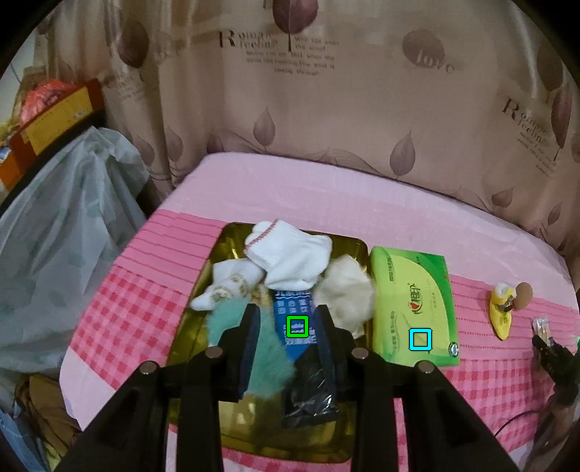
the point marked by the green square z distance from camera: 19 cm
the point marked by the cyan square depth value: 15 cm
